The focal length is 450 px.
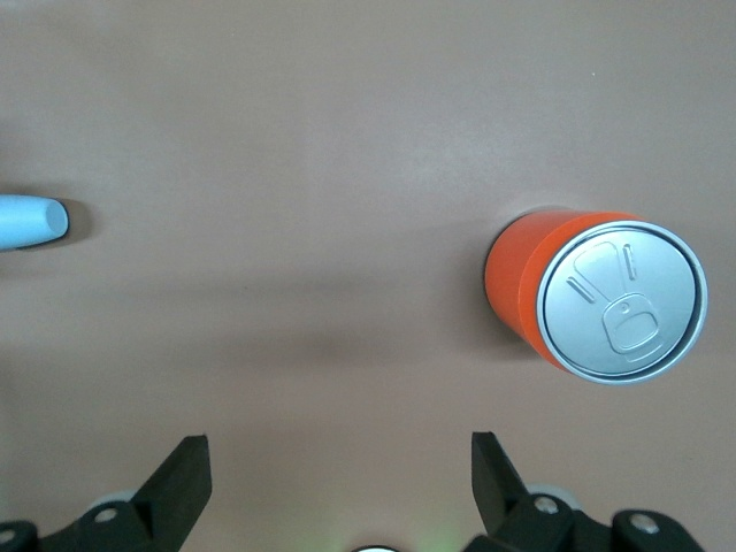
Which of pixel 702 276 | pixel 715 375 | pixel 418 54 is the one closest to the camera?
pixel 702 276

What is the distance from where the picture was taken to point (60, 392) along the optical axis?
2.290ft

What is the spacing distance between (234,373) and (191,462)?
56.5 cm

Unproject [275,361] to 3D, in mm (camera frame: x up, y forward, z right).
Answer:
(-127, 674, -144)

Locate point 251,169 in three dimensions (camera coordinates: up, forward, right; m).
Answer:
(0.154, 0.631, -0.170)

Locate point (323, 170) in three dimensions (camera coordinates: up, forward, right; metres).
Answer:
(0.151, 0.627, -0.066)

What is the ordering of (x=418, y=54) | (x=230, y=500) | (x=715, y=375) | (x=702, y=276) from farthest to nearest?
(x=230, y=500), (x=715, y=375), (x=418, y=54), (x=702, y=276)

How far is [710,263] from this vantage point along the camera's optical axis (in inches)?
24.41

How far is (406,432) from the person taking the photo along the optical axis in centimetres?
68.2

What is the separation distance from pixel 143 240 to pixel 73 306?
156 mm

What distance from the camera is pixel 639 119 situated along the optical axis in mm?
596

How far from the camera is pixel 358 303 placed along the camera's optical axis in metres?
0.654

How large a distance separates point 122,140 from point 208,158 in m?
0.128

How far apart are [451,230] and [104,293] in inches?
20.76

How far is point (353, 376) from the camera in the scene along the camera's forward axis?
2.203 feet

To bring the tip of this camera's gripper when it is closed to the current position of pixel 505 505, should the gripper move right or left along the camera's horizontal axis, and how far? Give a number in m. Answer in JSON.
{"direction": "right", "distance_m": 0.046}

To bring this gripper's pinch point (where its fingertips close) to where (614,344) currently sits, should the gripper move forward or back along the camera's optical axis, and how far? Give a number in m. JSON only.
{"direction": "forward", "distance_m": 0.273}

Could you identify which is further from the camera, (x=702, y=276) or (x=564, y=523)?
(x=702, y=276)

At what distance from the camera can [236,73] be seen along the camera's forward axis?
611 millimetres

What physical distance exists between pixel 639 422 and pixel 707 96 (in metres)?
0.467

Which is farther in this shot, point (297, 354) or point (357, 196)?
point (297, 354)

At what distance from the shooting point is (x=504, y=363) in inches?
25.89

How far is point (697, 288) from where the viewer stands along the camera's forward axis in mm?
430

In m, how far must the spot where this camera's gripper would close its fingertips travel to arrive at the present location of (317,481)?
0.603

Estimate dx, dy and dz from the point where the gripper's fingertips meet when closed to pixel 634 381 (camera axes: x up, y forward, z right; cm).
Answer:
(-4.4, 27.8, 27.4)

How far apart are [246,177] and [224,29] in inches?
7.89
